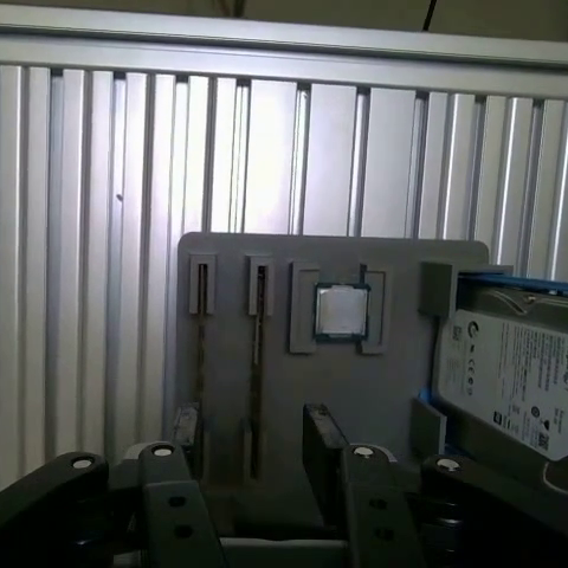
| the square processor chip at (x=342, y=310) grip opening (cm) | 3.4 |
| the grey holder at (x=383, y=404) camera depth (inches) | 12.4 |
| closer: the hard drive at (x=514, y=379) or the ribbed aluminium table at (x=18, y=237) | hard drive |
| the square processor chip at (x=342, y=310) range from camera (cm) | 29.6 |
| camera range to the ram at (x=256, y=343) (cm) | 30.2 |
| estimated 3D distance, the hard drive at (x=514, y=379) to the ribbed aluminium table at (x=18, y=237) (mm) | 298 |
